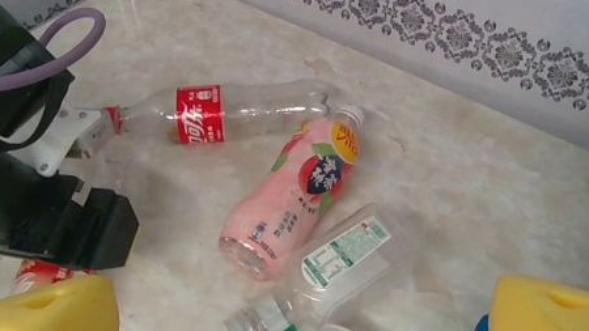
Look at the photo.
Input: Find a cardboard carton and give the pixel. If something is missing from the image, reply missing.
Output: missing
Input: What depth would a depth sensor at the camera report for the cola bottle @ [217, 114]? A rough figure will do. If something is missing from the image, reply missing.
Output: 528 mm.
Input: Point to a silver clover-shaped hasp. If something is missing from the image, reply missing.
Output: missing
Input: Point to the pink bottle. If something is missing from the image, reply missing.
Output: [296, 192]
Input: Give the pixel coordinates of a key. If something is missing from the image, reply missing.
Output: missing
